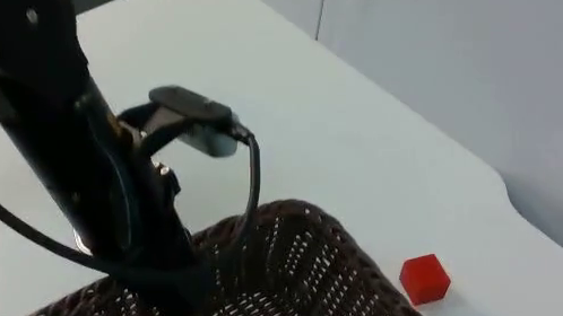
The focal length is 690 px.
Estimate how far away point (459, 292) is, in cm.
59.9
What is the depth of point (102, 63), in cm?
79.0
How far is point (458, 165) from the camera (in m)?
0.693
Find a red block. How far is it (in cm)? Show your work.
Position in the image: (423, 278)
Opposite edges: (413, 258), (436, 300)
Size in the image = √((436 - 413)² + (300 - 258)²) = 48 px
Real size ≈ 4.1 cm
Distance from the camera = focal length · real size / size in the image = 690 · 4.1 / 48 = 58.9 cm
